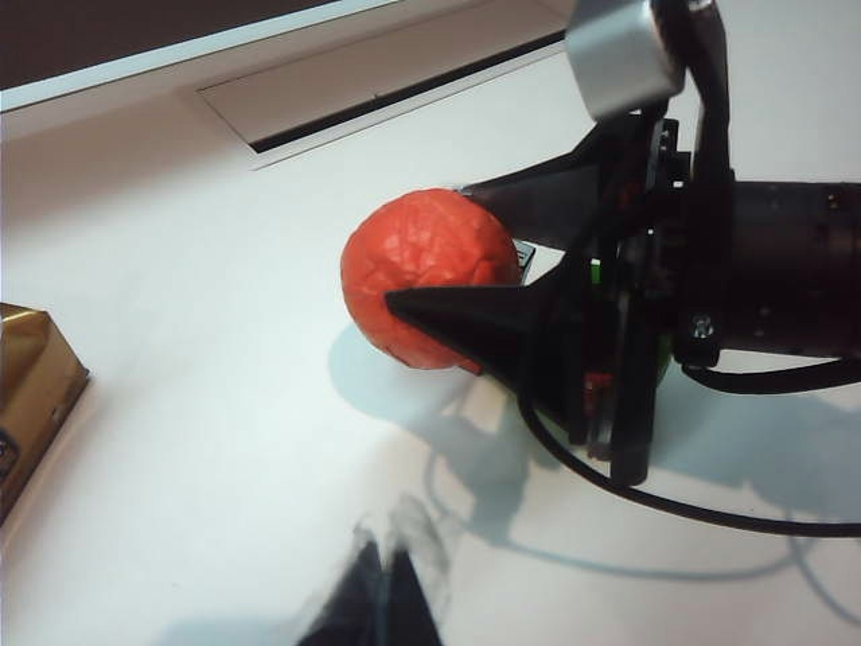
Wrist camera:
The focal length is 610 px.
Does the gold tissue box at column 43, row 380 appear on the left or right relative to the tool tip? left
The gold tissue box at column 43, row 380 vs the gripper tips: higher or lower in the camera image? higher
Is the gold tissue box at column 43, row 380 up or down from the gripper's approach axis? down
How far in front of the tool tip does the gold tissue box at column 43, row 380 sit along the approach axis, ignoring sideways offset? 16.7 cm
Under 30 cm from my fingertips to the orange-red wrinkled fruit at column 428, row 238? yep
